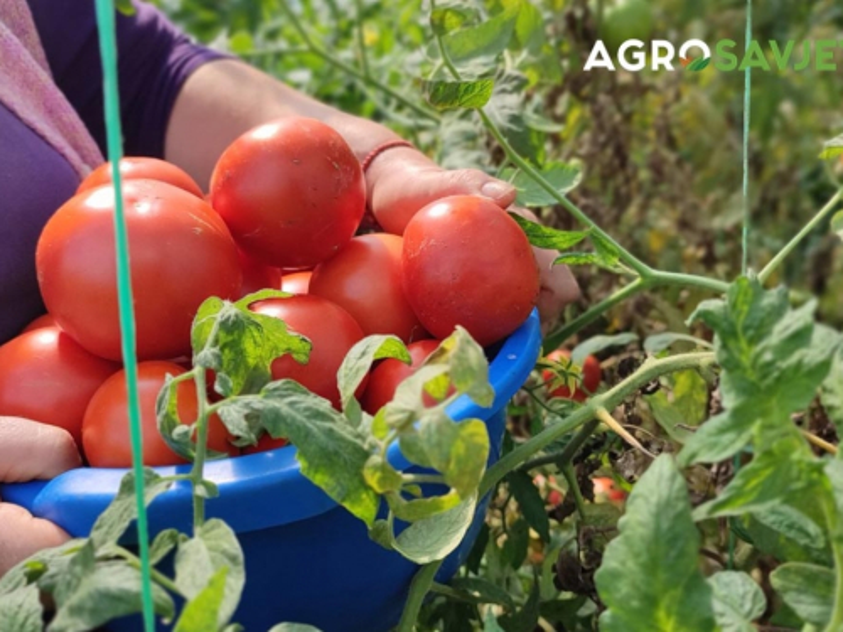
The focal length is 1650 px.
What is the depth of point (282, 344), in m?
0.735
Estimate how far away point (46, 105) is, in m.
0.961
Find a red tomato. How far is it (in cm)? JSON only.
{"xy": [157, 267], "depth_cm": 77.1}
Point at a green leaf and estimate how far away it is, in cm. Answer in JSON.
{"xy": [312, 440], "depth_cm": 66.9}
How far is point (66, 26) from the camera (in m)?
1.109
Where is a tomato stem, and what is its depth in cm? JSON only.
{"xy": [590, 412], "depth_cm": 78.4}
